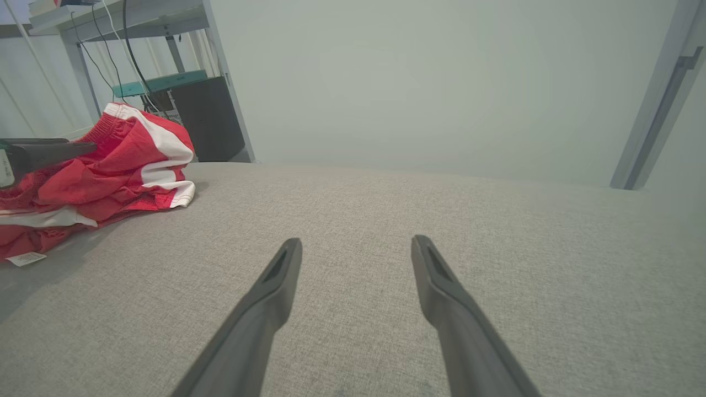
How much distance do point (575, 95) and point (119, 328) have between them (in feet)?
2.426

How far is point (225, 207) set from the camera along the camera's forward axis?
33.6 cm

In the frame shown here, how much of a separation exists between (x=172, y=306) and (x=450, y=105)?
612 mm

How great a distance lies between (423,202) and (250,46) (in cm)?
67.4

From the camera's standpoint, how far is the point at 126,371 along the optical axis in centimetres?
17.2

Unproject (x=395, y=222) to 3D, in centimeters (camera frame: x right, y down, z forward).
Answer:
(4.3, 0.1, 27.2)

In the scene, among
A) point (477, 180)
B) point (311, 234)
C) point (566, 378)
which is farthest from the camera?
point (477, 180)

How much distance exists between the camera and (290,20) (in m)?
0.619

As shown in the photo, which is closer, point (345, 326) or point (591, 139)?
point (345, 326)

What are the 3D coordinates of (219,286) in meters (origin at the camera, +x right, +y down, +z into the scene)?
(-0.109, 0.053, 0.221)

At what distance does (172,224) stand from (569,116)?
0.698 meters

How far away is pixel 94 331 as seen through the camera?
20.1 centimetres

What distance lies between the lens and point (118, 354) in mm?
183

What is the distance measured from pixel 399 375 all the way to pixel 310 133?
28.24 inches

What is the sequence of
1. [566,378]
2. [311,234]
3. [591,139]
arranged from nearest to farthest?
[566,378] → [311,234] → [591,139]

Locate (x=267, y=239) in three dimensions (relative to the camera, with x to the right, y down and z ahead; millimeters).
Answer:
(-84, 17, 267)

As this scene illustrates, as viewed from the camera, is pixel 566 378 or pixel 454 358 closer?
pixel 454 358

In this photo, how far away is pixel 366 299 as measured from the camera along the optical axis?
0.638 ft

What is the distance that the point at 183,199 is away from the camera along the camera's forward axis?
0.348 m

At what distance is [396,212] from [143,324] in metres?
0.239

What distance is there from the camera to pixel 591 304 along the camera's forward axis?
0.567 feet

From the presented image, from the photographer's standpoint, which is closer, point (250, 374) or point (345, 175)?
point (250, 374)

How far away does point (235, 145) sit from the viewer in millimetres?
1800
